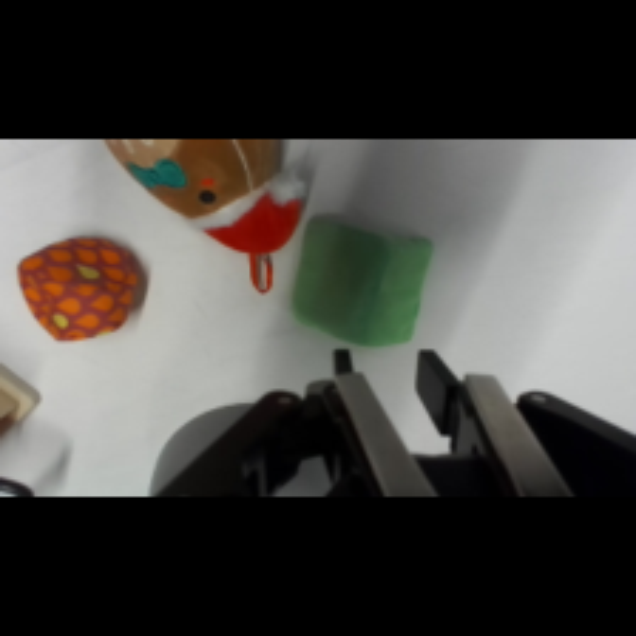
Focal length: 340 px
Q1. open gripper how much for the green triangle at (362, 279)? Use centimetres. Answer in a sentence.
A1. In reality, the green triangle at (362, 279) is 9.3 centimetres wide.

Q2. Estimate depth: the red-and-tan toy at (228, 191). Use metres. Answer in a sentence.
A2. From where the picture was taken, the red-and-tan toy at (228, 191) is about 0.190 metres away.

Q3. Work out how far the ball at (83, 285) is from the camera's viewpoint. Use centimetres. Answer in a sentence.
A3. The z-distance from the camera to the ball at (83, 285) is 21.3 centimetres.

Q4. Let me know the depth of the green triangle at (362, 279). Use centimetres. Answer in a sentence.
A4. The range from the camera to the green triangle at (362, 279) is 23.0 centimetres.

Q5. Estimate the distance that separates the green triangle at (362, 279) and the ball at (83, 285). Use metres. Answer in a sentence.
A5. Taking depth into account, the green triangle at (362, 279) and the ball at (83, 285) are 0.176 metres apart.

